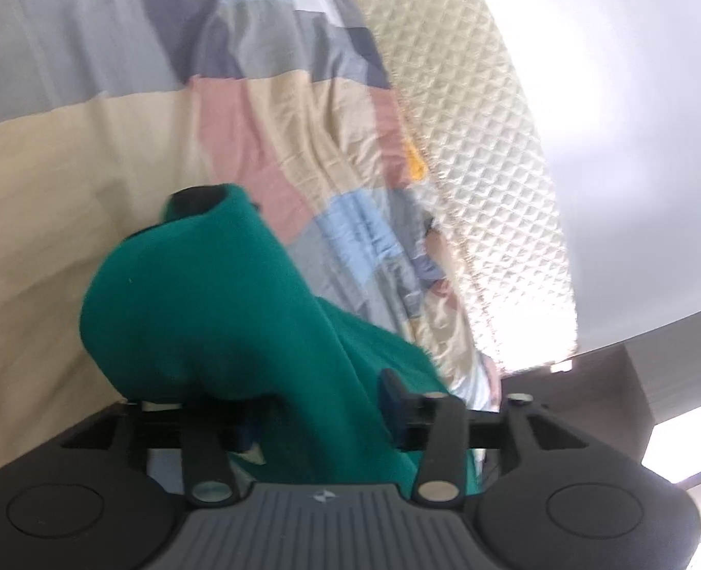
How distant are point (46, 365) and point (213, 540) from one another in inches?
8.87

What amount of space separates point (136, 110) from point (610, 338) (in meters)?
1.91

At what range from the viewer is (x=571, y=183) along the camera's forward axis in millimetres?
1214

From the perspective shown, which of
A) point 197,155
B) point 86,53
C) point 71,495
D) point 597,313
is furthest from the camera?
point 597,313

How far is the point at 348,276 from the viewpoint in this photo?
0.68 metres

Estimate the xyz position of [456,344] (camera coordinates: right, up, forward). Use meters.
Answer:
(0.281, -0.156, 1.000)

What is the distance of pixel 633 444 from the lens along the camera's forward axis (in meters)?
1.34

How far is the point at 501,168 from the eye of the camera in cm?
112.4

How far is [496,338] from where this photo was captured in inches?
58.14

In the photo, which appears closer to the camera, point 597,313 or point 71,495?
point 71,495

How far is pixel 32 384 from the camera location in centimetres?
17.5

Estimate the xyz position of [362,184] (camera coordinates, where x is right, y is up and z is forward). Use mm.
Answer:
(25, 207, 788)

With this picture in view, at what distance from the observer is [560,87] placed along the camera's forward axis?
1.04 metres

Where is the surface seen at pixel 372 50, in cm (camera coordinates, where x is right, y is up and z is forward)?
(6.0, 56.0, 81.0)

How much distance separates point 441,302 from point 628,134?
0.98 meters

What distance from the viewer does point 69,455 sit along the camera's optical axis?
0.191ft

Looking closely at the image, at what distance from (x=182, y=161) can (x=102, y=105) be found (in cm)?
10.8

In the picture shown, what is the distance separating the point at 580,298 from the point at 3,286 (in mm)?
1747

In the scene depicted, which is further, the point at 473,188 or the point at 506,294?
the point at 506,294

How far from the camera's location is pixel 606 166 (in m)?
1.15

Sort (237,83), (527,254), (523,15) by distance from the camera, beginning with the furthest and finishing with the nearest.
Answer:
(527,254), (523,15), (237,83)

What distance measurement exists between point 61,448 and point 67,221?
0.24 meters

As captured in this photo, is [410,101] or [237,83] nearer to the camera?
[237,83]
